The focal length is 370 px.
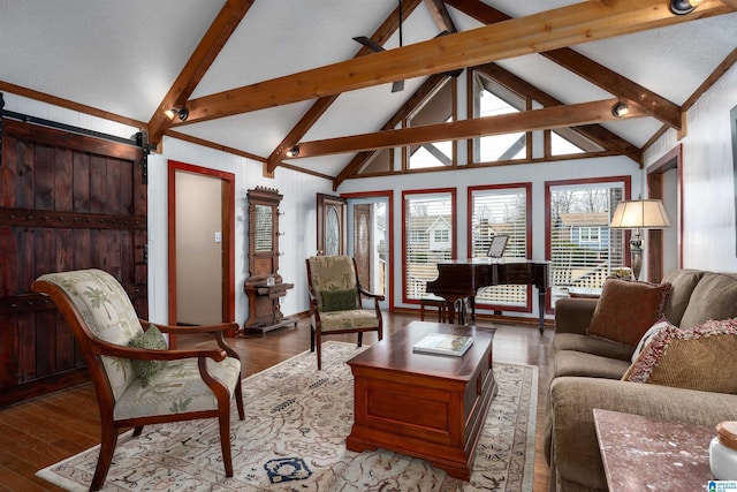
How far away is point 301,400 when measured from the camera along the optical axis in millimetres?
2881

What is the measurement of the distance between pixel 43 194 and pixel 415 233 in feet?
16.4

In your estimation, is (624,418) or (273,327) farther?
(273,327)

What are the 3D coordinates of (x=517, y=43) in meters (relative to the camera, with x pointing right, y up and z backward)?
(1.02, 1.39, -2.55)

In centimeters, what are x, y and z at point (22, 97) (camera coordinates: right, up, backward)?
(-286, 123, -307)

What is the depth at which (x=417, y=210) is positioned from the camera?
21.7 ft

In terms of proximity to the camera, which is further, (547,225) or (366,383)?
(547,225)

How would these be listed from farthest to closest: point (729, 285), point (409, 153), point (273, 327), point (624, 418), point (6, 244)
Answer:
point (409, 153) → point (273, 327) → point (6, 244) → point (729, 285) → point (624, 418)

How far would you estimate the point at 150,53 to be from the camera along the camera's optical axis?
11.4 feet

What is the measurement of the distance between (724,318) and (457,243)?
14.8 feet

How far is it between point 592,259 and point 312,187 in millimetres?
4627

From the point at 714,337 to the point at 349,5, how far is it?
176 inches

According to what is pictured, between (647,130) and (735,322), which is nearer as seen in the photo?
(735,322)

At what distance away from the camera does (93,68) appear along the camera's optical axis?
10.7 feet

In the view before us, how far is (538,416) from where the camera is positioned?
2.58 metres

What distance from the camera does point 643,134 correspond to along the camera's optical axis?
4.60 m

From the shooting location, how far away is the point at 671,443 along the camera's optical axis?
0.97 meters

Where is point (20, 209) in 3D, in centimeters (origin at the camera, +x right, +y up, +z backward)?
(-283, 30, -301)

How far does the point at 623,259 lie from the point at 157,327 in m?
5.75

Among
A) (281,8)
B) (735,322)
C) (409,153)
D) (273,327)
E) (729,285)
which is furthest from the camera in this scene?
(409,153)

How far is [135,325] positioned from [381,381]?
154 cm

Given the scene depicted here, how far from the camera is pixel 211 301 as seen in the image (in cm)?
548

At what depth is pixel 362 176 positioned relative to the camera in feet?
23.0
